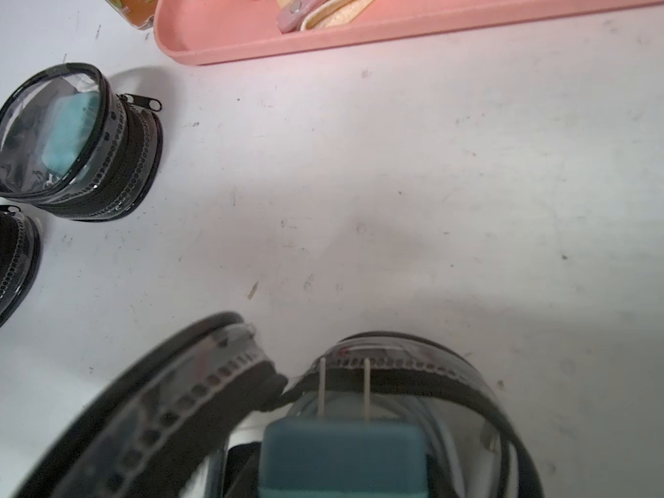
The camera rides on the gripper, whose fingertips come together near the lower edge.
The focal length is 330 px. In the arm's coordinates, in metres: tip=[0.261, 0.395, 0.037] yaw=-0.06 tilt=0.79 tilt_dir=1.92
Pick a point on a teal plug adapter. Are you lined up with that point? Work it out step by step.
Teal plug adapter: at (342, 451)
Where the gripper would land if it went straight down: (342, 471)
Offset right in the picture ≈ 0.008 m
Offset up in the picture ≈ 0.010 m
Picture right, in the arm's axes = (cos(yaw), sin(yaw)) = (cos(-0.06), sin(-0.06)) = (0.998, -0.060)
Picture up, in the arm's axes = (-sin(yaw), cos(yaw)) = (0.060, 0.998)
Move = offset right × picture right + offset up × picture up = 0.008 × (0.998, -0.060) + 0.010 × (0.060, 0.998) = (0.009, 0.010) m
New position = tip + move = (0.261, 0.395) + (0.009, 0.010) = (0.270, 0.405) m
Length of the move = √(0.009² + 0.010²) = 0.013 m
Lined up (within 0.02 m)? 0.013 < 0.02, so yes
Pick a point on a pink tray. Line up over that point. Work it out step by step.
Pink tray: at (382, 32)
Where the gripper would land if it went straight down: (342, 471)
Offset right in the picture ≈ 0.011 m
Offset up in the picture ≈ 0.163 m
Picture right, in the arm's axes = (cos(yaw), sin(yaw)) = (cos(-0.06), sin(-0.06)) = (0.998, -0.060)
Picture up, in the arm's axes = (-sin(yaw), cos(yaw)) = (0.060, 0.998)
Move = offset right × picture right + offset up × picture up = 0.011 × (0.998, -0.060) + 0.163 × (0.060, 0.998) = (0.021, 0.162) m
New position = tip + move = (0.261, 0.395) + (0.021, 0.162) = (0.282, 0.557) m
Length of the move = √(0.021² + 0.162²) = 0.163 m
Lined up to begin with (within 0.02 m)? 0.163 ≥ 0.02, so no
